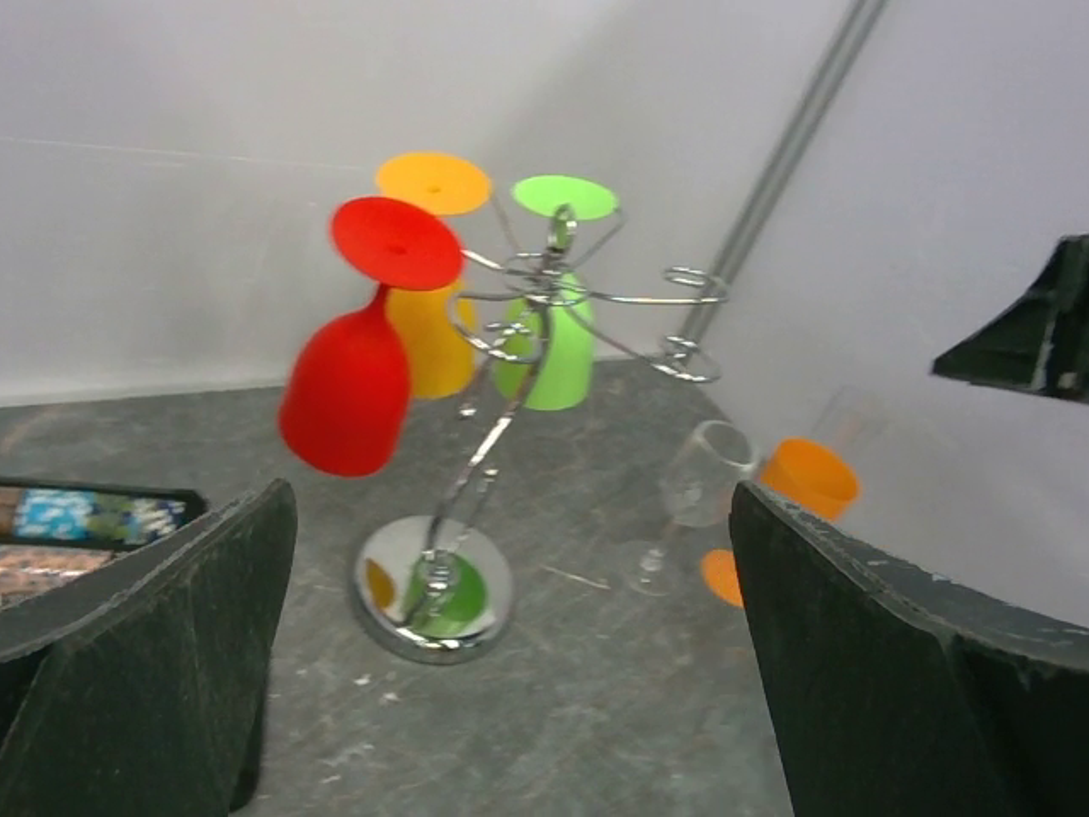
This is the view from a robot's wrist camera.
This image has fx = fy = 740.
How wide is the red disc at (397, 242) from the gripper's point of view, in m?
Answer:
0.073
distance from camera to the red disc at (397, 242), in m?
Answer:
0.398
